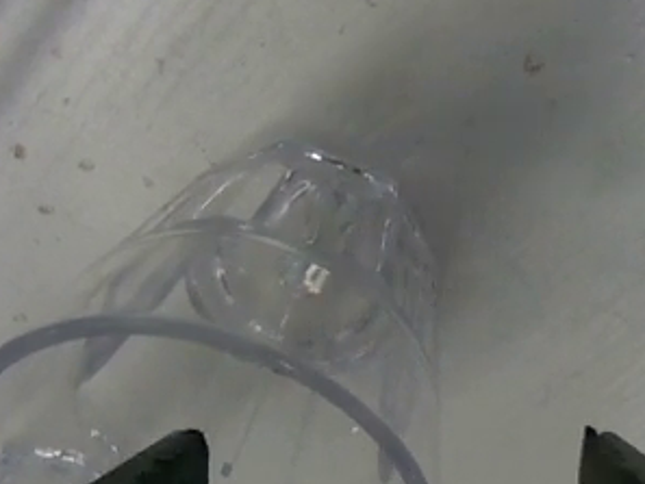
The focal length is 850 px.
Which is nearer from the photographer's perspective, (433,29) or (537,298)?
(433,29)

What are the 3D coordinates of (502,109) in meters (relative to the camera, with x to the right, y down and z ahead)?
(0.039, -0.029, 0.186)

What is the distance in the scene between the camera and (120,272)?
219 millimetres

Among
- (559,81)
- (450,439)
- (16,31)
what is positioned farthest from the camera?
(450,439)

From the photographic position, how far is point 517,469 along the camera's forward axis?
0.759ft

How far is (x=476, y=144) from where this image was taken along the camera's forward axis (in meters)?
0.190

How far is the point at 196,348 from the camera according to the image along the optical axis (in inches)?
9.21

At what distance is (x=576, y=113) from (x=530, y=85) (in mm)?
12

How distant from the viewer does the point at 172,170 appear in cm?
21.0

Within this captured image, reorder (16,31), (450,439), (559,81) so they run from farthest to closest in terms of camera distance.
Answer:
(450,439) → (16,31) → (559,81)

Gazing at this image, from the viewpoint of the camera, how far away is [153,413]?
24.8 centimetres

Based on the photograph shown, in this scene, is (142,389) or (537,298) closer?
(537,298)

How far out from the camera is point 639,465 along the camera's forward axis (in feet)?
0.399

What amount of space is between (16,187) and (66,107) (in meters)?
0.028

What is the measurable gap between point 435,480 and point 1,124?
0.477 ft

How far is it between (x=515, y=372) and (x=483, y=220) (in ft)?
0.147

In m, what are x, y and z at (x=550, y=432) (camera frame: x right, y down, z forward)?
(0.062, 0.052, 0.223)

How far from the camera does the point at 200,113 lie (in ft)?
0.662

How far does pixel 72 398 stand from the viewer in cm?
24.9

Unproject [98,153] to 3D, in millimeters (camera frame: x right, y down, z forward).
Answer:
(-52, -20, 212)

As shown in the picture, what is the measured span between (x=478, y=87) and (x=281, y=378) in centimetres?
9.7

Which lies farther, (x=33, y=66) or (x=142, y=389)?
(x=142, y=389)

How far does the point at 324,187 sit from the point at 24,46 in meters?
0.073
